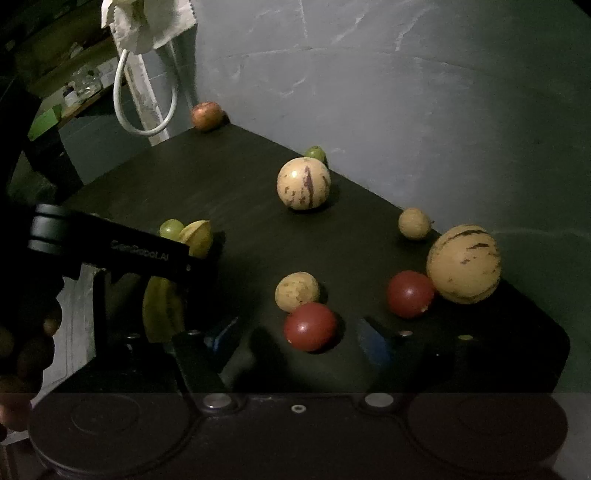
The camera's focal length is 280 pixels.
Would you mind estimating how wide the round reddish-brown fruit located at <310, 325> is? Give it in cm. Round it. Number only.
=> 3
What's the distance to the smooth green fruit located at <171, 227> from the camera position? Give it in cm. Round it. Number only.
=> 25
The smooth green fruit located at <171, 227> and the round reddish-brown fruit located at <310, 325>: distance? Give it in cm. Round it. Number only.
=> 18
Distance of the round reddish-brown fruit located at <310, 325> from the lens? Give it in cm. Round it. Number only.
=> 16
